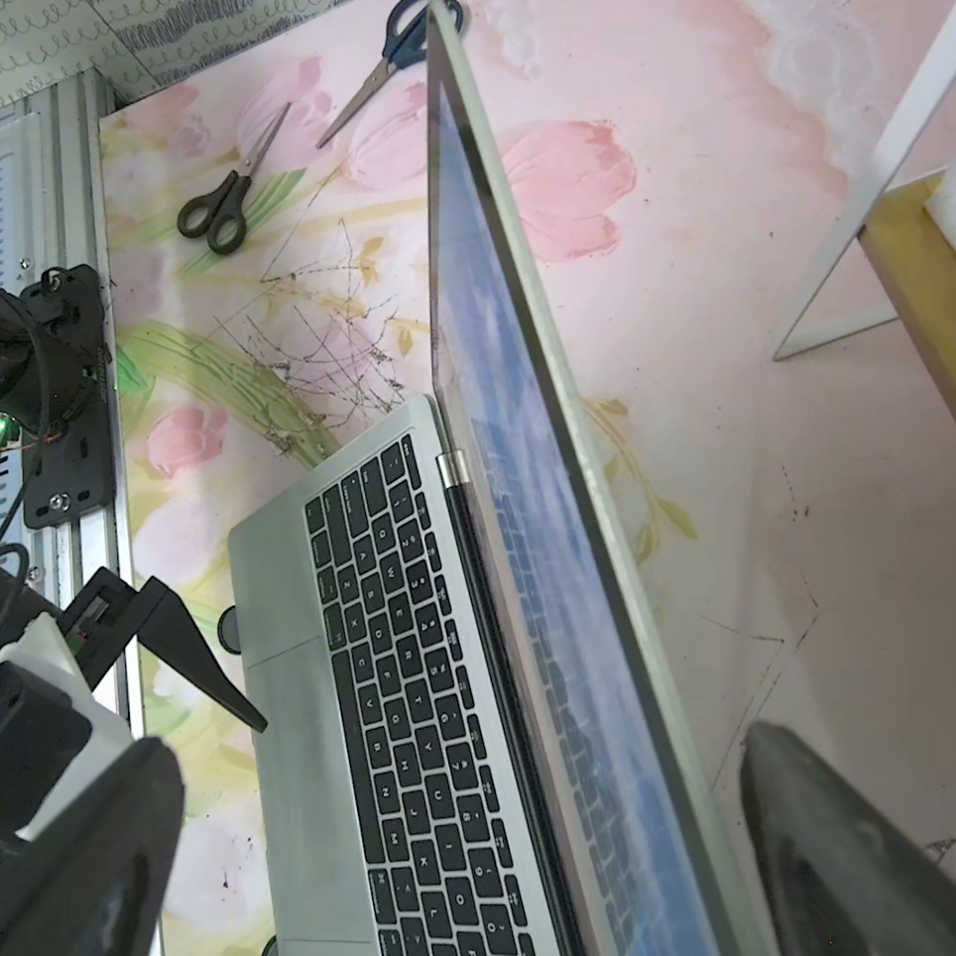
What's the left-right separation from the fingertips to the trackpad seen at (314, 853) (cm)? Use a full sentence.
The horizontal offset in the image from the tool tip to the trackpad seen at (314, 853) is 7.2 centimetres to the left.
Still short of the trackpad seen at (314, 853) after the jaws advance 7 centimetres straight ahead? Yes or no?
Yes.
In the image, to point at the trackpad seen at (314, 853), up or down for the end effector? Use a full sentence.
Judging by the wrist camera, the tool tip reaches alignment with the trackpad seen at (314, 853) by moving down.
